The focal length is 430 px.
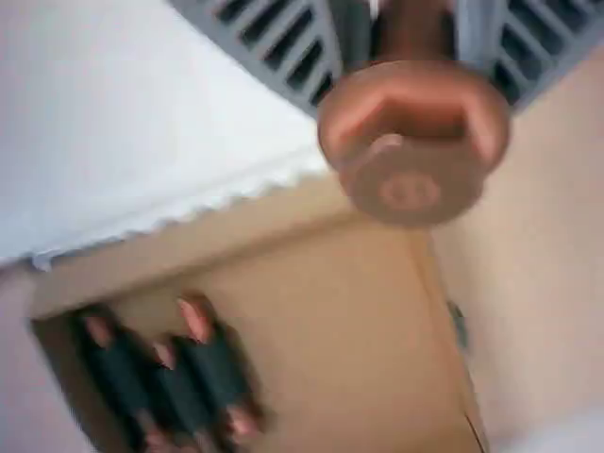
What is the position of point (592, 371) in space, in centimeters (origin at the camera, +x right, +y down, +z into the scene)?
(22.5, 11.3, 32.1)

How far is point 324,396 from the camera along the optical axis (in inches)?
12.38

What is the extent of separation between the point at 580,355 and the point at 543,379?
0.04 m

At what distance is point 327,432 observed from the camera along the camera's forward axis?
30.9cm

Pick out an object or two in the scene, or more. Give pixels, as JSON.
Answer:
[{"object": "bolt", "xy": [412, 142]}]

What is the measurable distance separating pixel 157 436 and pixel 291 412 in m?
0.10

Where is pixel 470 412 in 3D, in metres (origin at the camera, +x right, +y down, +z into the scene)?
(0.124, 0.133, 0.299)

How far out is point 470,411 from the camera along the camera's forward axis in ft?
0.98

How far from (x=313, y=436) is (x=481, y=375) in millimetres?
134

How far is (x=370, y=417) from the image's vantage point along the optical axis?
310 mm

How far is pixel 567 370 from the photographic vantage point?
0.32 metres

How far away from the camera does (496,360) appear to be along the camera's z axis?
0.33 m

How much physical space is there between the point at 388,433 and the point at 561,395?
132 mm

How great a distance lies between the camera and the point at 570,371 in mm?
321

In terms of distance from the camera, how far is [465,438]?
30.2 centimetres
